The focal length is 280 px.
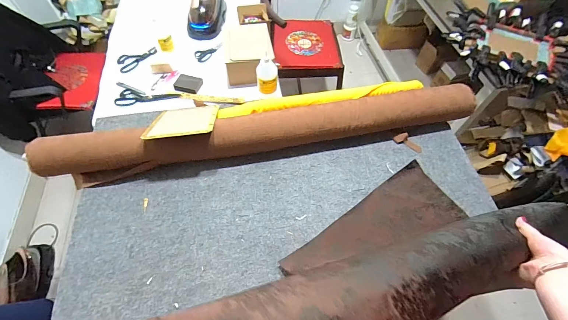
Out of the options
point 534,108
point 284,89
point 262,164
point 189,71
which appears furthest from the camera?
point 284,89

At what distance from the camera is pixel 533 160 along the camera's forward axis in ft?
4.181

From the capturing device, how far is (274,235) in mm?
829

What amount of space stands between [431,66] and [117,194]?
2.101m

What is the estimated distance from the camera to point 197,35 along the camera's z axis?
1.213 meters

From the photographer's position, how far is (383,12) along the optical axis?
2.061m

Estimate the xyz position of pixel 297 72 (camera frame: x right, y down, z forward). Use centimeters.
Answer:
(7.7, -49.8, 161.6)

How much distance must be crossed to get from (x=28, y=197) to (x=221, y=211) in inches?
52.55

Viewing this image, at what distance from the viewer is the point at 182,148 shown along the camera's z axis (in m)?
0.864

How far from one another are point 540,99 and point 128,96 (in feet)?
5.882

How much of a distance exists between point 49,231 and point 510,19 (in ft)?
8.090

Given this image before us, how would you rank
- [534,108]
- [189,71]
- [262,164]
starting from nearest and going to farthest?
[262,164]
[189,71]
[534,108]

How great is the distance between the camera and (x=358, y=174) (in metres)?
0.930

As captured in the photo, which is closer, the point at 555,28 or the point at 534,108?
the point at 555,28

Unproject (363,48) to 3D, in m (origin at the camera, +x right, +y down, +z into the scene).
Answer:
(0.623, -0.871, 2.210)

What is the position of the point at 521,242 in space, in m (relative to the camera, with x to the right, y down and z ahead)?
(0.398, 0.138, 0.474)

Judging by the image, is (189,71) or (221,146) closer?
(221,146)

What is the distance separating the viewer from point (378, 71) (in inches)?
88.04

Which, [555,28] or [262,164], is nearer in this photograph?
[262,164]

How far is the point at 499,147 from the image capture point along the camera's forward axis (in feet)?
4.609

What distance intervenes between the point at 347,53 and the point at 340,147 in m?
1.541

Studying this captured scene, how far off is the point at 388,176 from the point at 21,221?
5.914 ft

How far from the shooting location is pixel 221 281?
2.497ft
